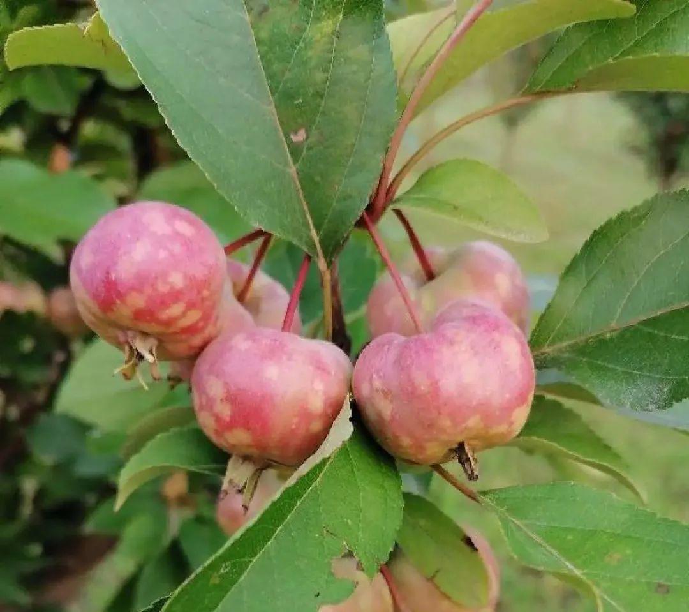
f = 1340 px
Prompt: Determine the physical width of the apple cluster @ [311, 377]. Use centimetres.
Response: Approximately 10.2 cm.

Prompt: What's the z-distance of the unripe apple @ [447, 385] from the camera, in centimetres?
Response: Approximately 28.2 cm.

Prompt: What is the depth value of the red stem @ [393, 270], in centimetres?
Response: Approximately 31.0 cm.

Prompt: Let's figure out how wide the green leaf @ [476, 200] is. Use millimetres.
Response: Approximately 15 mm.

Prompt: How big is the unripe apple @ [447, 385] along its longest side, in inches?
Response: Approximately 1.5 in.

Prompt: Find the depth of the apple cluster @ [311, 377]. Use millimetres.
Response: Approximately 293 mm.

